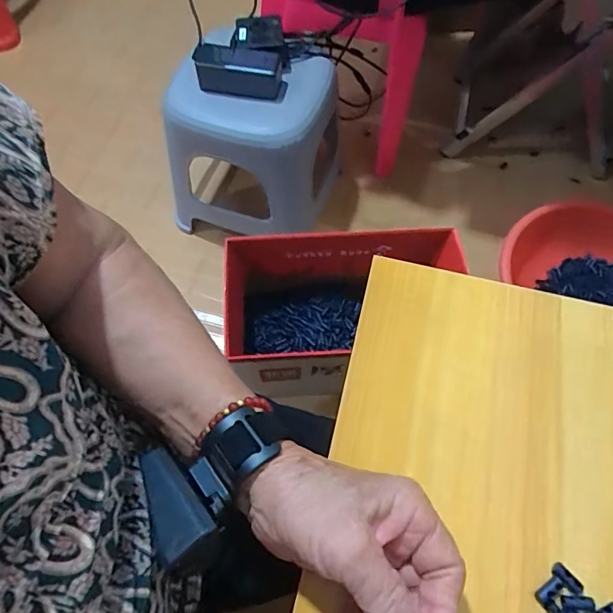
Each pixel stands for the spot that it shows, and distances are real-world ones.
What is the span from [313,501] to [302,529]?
0.014 meters

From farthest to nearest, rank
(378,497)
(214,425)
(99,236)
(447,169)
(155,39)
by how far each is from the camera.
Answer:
(155,39) → (447,169) → (99,236) → (214,425) → (378,497)

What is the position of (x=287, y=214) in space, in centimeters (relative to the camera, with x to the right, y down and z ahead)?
(-3.6, -17.5, 90.6)

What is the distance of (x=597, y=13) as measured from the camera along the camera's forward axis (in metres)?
0.976

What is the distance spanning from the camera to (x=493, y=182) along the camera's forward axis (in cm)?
113.1

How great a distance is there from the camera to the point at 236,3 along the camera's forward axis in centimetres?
137.3

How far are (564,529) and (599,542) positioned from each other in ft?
0.073

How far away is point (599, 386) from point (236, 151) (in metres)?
0.624

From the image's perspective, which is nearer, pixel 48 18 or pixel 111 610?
pixel 111 610

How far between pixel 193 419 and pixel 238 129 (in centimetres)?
58.9

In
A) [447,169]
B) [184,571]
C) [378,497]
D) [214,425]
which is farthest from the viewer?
[447,169]

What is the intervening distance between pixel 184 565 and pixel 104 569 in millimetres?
110

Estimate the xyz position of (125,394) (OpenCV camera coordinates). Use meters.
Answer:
(-0.120, 0.058, 0.317)

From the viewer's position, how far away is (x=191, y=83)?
2.578 ft

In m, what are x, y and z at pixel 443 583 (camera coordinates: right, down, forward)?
(0.072, 0.146, 0.252)

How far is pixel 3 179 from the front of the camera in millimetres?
230

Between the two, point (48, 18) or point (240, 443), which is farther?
point (48, 18)

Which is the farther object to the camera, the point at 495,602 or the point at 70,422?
the point at 495,602

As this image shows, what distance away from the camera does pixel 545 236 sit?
0.979 m

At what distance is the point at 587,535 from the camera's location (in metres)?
0.318

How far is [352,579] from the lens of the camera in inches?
9.02

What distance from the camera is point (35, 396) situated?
0.241m

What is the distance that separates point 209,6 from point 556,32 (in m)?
0.968
